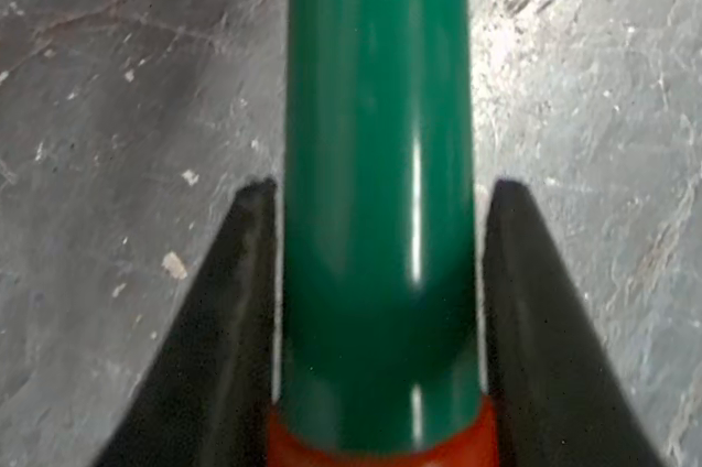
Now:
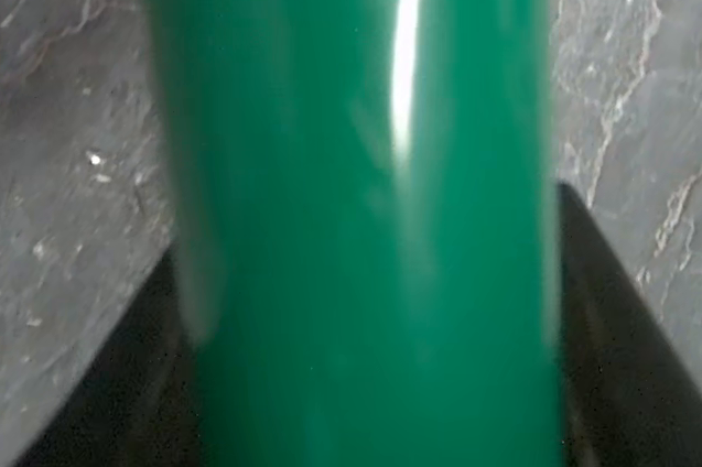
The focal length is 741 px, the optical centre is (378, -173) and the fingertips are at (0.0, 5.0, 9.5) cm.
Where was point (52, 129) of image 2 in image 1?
[270, 49]
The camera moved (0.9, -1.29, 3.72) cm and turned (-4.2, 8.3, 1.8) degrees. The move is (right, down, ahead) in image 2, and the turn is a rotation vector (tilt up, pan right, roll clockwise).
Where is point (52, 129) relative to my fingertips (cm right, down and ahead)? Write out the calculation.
Match in image 1: (270, 49)
Lens distortion: small
Corrected for the turn = (270, 49) rotated by (4.2, -8.3, -1.8) degrees = (167, 2)
Shift in y = 2 - 129 = -127 px
Pixels from centre = 2 - (-173) = 175 px
Depth = (focal length * move down - pixels from centre * move ahead) / shift = (741 * (-1.29) - 175 * 3.72) / (-127) = (-955.89 - 651) / (-127) = -1606.89 / (-127) = 12.7 cm
Right of the camera ~ -5.6 cm
Down from the camera ~ 4.9 cm
Offset = (right, down, depth) - fingertips = (-5.6, 4.9, 12.7) - (0.0, 5.0, 9.5) = (-5.6, -0.1, 3.2) cm
Would closing now pinch that exact spot? no
